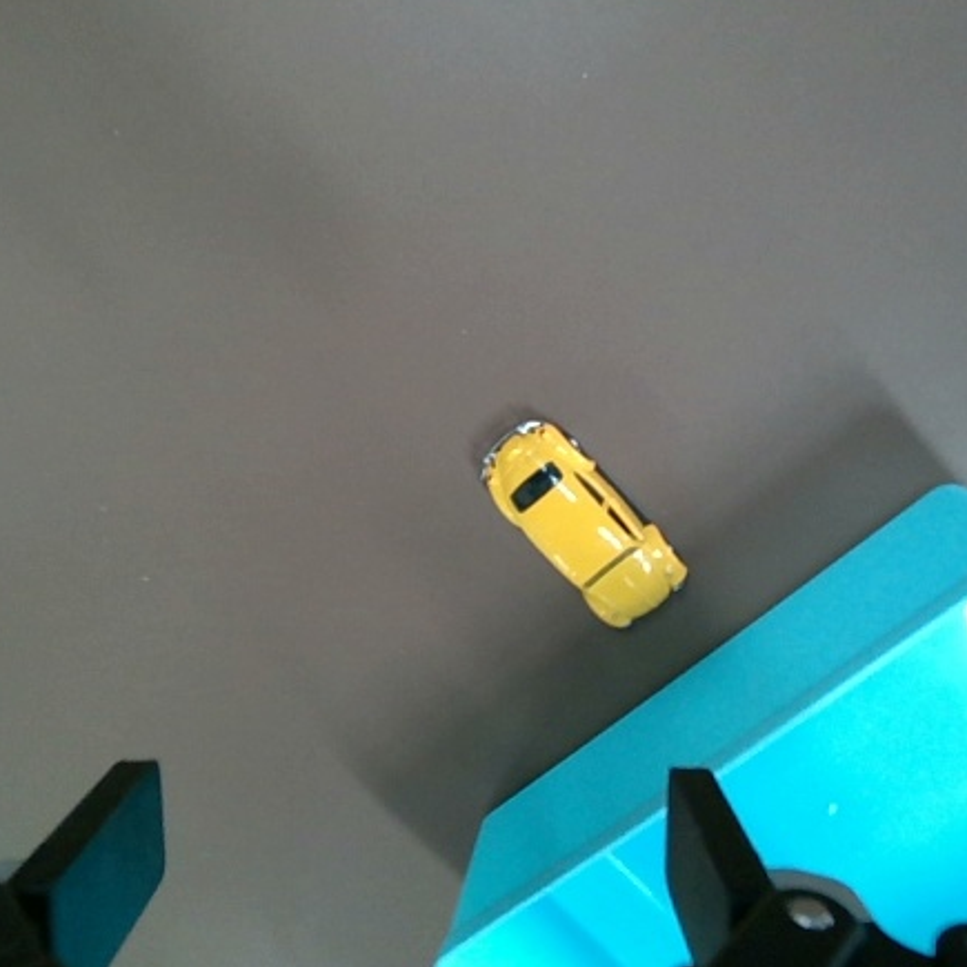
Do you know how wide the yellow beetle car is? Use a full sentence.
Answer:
The yellow beetle car has a width of 0.045 m.
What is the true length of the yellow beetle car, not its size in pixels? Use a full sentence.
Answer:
The length of the yellow beetle car is about 0.105 m.
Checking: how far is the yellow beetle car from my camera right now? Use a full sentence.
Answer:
In this image, the depth of the yellow beetle car is roughly 0.384 m.
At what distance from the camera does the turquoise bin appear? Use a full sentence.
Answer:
Looking through the camera, the turquoise bin is about 0.427 m away.
